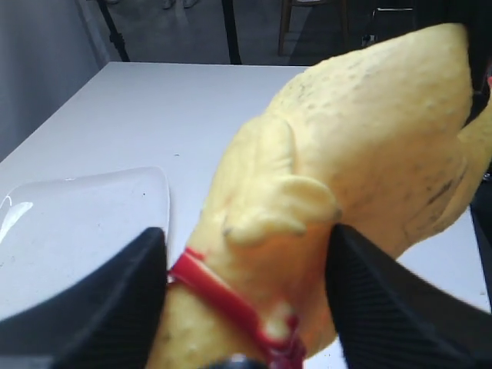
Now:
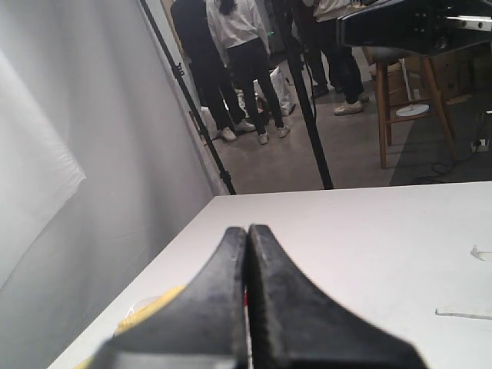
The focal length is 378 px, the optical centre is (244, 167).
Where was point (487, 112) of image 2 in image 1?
[377, 9]
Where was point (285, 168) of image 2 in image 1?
[178, 45]
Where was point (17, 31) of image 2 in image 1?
out of view
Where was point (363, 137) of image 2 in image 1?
[261, 20]
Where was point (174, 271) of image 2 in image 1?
[60, 151]
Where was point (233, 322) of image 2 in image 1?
on the gripper
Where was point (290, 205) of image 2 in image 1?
[208, 79]
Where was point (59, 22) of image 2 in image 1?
out of view
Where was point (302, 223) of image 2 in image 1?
[224, 100]
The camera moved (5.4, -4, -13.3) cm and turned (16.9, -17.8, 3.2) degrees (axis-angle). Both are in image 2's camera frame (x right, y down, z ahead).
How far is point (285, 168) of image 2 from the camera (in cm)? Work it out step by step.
Same point in image 1: (178, 45)
Lens distortion: small
With the camera's turn undone = (178, 45) rotated by (-16.9, 17.8, -3.2) degrees = (294, 162)
Parallax in x = 294 - 285 = 9 px, too small to triangulate
Estimated depth ~ 285.0 cm
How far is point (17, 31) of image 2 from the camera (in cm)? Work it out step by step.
Same point in image 1: out of view, so can't triangulate
Estimated depth ~ 77.5 cm
